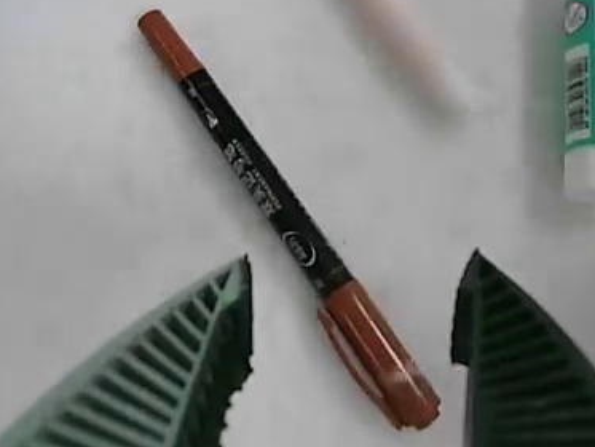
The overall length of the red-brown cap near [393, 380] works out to 0.043m.
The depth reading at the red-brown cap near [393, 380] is 0.197m.
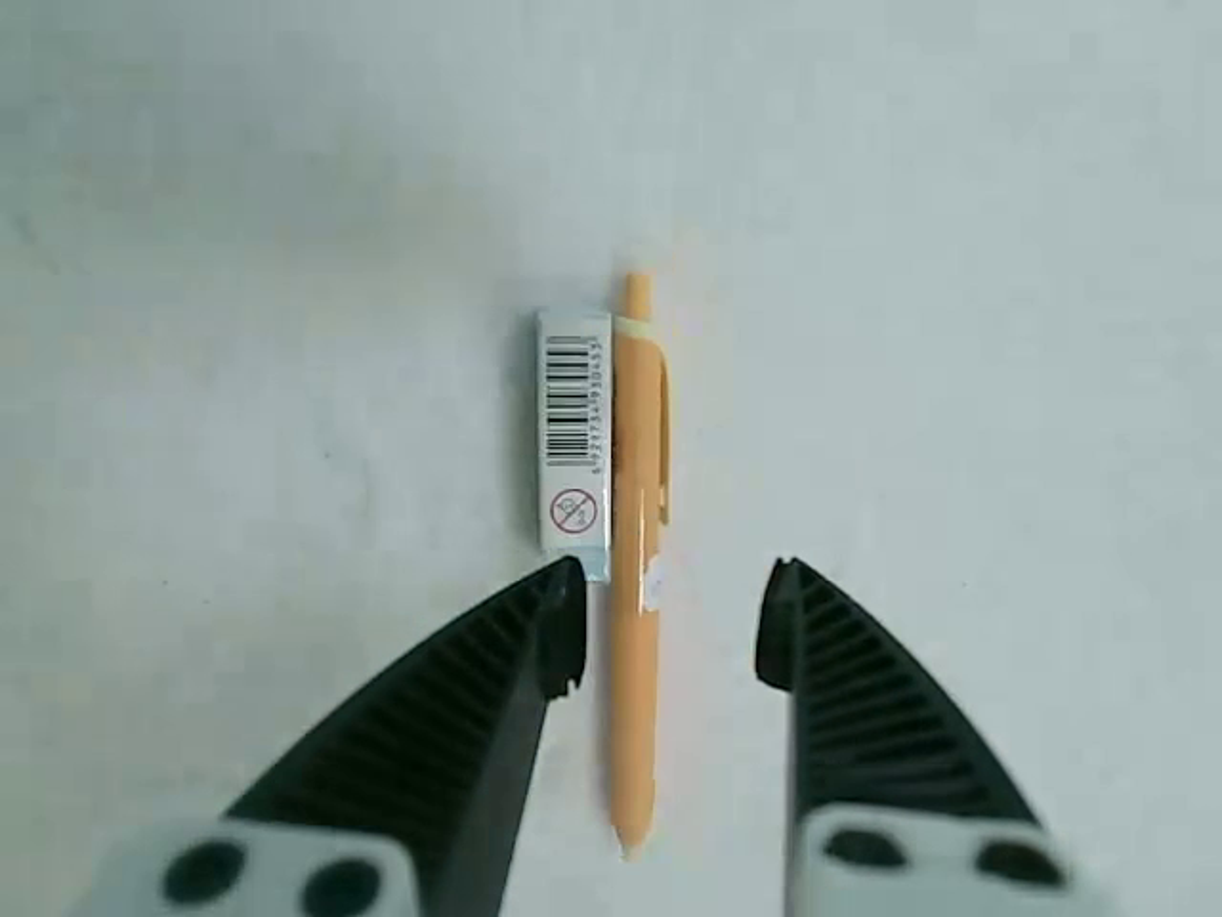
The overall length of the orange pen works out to 0.147m.
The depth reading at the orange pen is 0.195m.
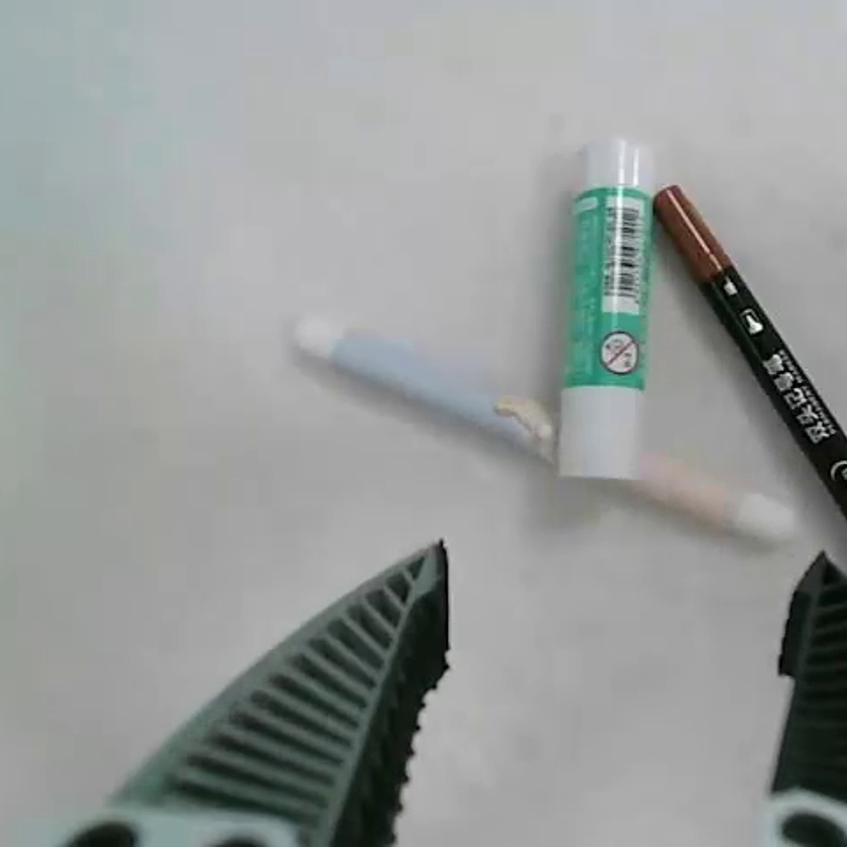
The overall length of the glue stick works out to 0.089m.
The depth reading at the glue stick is 0.210m.
